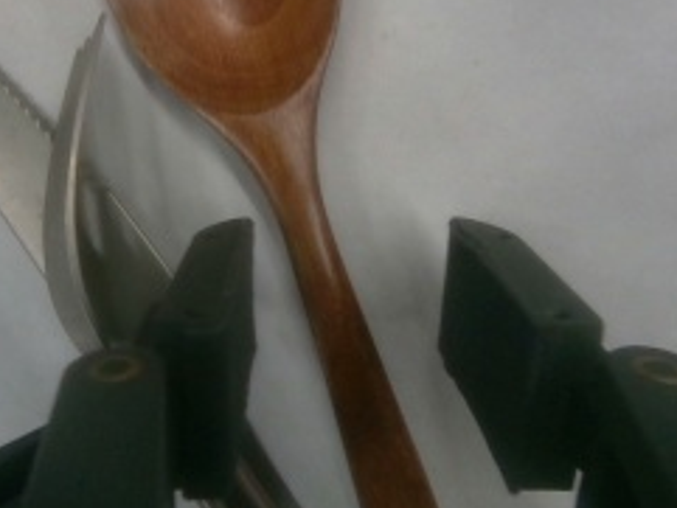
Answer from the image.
Tell me the distance from the viewpoint to the spot at pixel (568,119). Answer in a sentence.

The spot at pixel (568,119) lies at roughly 4.7 in from the camera.

Let me check the distance from the fork located at (68,197) to the wooden spoon located at (226,1). Answer in a sentence.

The fork located at (68,197) and the wooden spoon located at (226,1) sit about 1.8 in from each other.

What's the distance from my viewpoint to the fork located at (68,197)? Answer in a sentence.

The photo places the fork located at (68,197) at a depth of 4.4 in.

So how far is the spot at pixel (459,51) from the spot at pixel (434,442)? Answer in a sentence.

distance from the spot at pixel (459,51) to the spot at pixel (434,442) is roughly 3.0 in

distance from camera to the wooden spoon located at (226,1)? Answer in a sentence.

Looking through the camera, the wooden spoon located at (226,1) is about 4.1 in away.

From this vantage point, how far off is the spot at pixel (459,51)? Answer in a sentence.

Along the camera's viewing axis, the spot at pixel (459,51) is 4.6 in out.

How far away from the viewer does the spot at pixel (332,287) sit? Answer in a sentence.

The camera is separated from the spot at pixel (332,287) by 4.4 in.

